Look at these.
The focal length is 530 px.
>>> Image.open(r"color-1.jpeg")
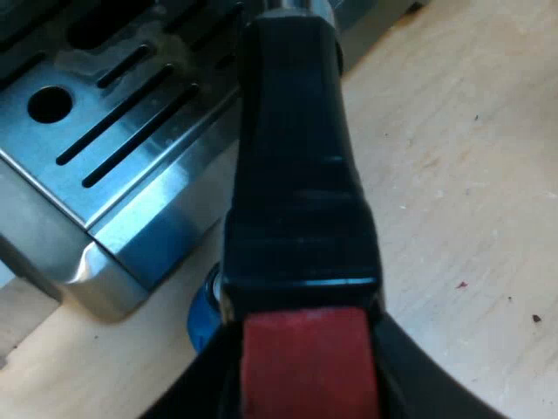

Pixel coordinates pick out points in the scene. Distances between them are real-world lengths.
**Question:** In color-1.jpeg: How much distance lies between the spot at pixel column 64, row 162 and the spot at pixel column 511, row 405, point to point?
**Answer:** around 22.7 cm

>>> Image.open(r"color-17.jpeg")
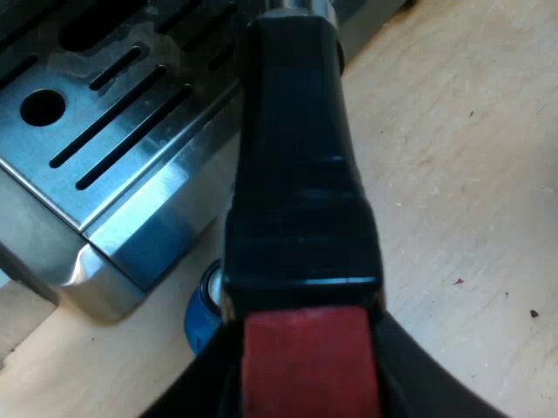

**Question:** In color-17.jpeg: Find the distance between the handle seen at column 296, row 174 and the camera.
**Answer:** around 9.5 cm

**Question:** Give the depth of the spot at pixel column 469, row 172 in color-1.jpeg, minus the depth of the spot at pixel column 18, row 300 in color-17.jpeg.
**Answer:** 7.0 cm

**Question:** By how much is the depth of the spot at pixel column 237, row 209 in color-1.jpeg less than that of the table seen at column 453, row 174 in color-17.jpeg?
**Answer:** 20.0 cm

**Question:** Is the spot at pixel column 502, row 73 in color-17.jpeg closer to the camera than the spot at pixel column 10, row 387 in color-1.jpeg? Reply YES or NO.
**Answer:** NO

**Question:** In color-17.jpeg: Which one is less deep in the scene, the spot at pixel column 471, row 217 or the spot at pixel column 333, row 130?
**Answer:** the spot at pixel column 333, row 130

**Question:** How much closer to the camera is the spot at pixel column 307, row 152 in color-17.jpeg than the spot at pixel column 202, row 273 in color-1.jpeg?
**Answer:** 16.6 cm

